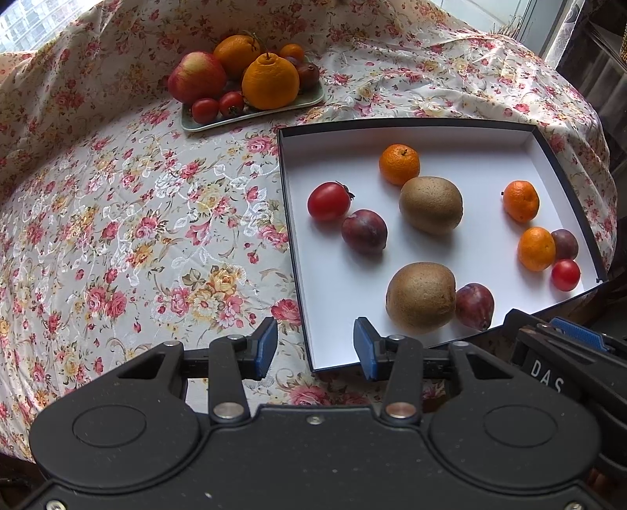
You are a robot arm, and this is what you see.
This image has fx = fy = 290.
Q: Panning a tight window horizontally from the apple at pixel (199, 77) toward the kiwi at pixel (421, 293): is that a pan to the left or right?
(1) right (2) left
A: 1
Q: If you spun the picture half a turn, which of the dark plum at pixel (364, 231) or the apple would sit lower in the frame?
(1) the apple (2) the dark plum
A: 1
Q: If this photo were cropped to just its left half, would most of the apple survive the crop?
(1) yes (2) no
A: 1
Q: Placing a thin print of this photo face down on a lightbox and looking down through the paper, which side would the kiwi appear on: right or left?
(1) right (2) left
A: 2
